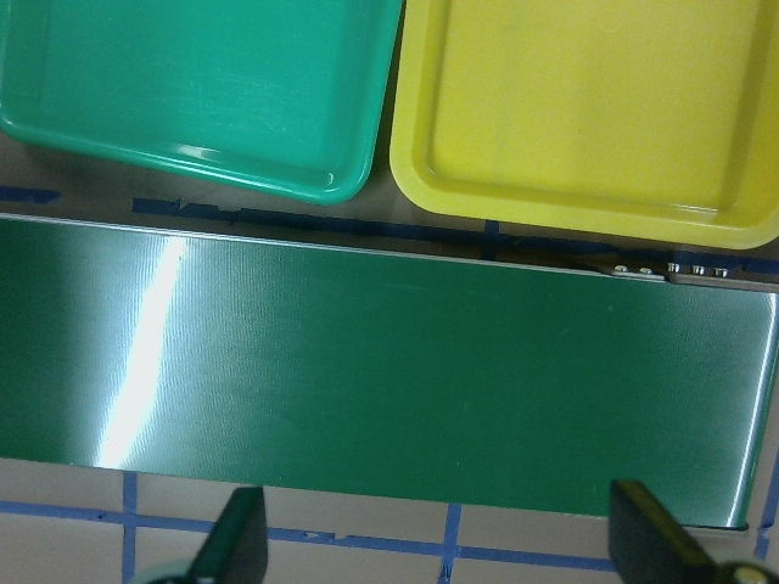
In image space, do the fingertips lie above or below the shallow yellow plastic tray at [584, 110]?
below
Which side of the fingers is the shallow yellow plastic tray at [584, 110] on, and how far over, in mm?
right by 114 millimetres
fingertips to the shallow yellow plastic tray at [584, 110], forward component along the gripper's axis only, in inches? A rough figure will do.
approximately 9 inches
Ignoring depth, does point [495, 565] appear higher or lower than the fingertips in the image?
lower
